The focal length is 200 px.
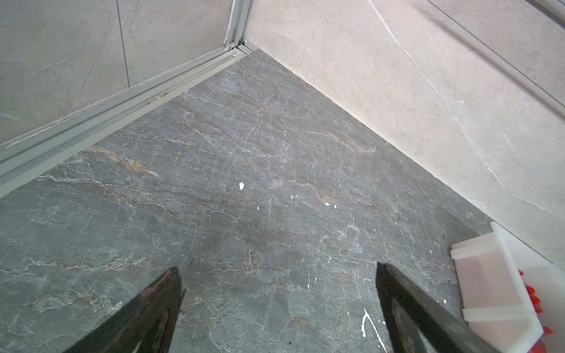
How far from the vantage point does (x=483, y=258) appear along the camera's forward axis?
0.31 m

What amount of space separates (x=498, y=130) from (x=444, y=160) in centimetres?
11.0

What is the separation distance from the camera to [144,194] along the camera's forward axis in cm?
20.5

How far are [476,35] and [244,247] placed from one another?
0.51 metres

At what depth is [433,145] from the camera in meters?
0.49

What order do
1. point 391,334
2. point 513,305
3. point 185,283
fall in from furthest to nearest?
point 513,305 > point 185,283 > point 391,334

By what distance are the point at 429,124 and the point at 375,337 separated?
435mm

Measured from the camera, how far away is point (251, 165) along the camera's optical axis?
0.917ft

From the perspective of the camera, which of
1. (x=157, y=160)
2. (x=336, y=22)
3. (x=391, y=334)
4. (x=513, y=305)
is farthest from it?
(x=336, y=22)

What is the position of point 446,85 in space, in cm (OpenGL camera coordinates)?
(33.9, 17.6, -40.8)

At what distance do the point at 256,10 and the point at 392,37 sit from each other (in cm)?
30.1

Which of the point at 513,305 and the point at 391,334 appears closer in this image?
the point at 391,334

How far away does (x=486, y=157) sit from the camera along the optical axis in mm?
462

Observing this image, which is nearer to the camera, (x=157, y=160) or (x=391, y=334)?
(x=391, y=334)

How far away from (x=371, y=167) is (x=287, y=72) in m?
0.27

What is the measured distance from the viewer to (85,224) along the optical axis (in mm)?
174

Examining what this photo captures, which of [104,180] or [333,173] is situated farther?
[333,173]

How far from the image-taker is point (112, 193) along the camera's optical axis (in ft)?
0.64

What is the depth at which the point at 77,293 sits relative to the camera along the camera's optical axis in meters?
0.15

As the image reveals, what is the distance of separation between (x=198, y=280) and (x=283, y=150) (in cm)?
20.3

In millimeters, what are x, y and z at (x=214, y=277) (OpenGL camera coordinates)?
(-65, -89, -195)

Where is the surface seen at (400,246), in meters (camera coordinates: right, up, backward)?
(0.185, -0.102, -0.321)

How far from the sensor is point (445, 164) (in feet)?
1.66
